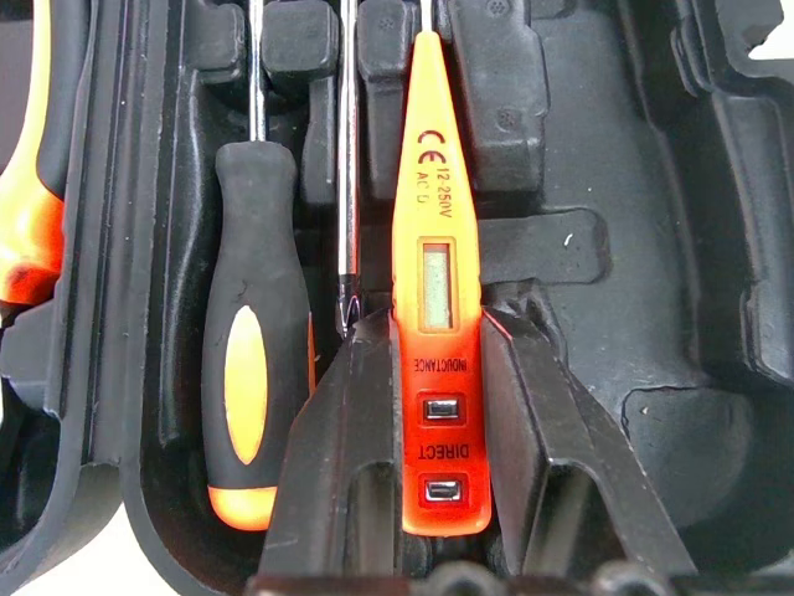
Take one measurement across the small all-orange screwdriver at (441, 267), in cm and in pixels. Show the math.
Physical size ≈ 1.6 cm
Edge pixels: (393, 270), (478, 266)
Size in pixels = √((478 - 393)² + (270 - 266)²) = 85 px
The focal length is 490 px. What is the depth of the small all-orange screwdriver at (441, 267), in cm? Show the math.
Distance = focal length × physical size / size in pixels = 490 × 1.6 / 85 = 9.2 cm
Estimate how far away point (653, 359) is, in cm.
11.3
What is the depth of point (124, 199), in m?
0.10
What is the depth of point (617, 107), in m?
0.12
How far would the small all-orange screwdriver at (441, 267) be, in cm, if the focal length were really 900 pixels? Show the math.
Distance = focal length × physical size / size in pixels = 900 × 1.6 / 85 = 16.9 cm
